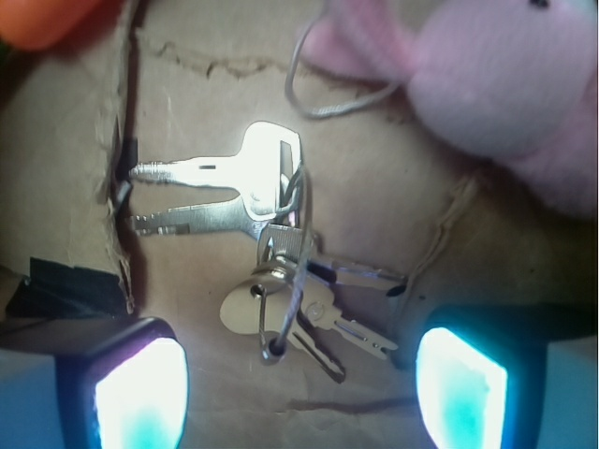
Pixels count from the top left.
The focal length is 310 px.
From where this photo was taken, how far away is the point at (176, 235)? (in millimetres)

about 107 mm

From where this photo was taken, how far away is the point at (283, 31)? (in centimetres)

about 8.6 cm

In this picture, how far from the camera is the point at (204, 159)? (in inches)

about 3.9 in

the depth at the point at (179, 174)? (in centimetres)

about 10.1 cm

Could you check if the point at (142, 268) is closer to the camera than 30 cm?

yep

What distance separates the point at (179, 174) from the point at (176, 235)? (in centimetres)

about 2.1 cm

